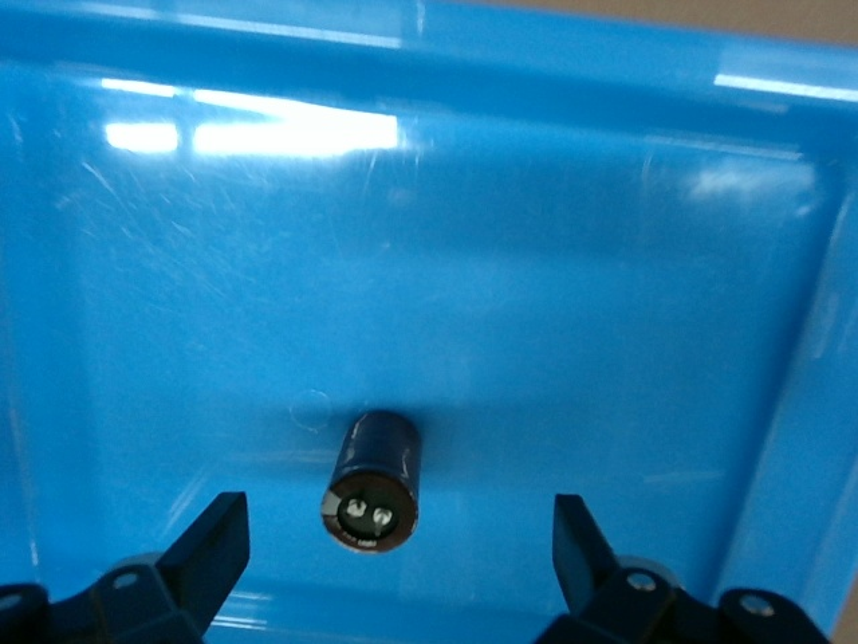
Question: How wide is the small black cylindrical capacitor at (372,483) from the gripper's point of view in inches?
Answer: It's about 1.1 inches across.

Question: Estimate the actual length of the small black cylindrical capacitor at (372,483). Give it in inches.
Answer: Probably 1.9 inches.

Question: How far is the small black cylindrical capacitor at (372,483) from where the picture was taken in inches?
Answer: Somewhere near 6.1 inches.

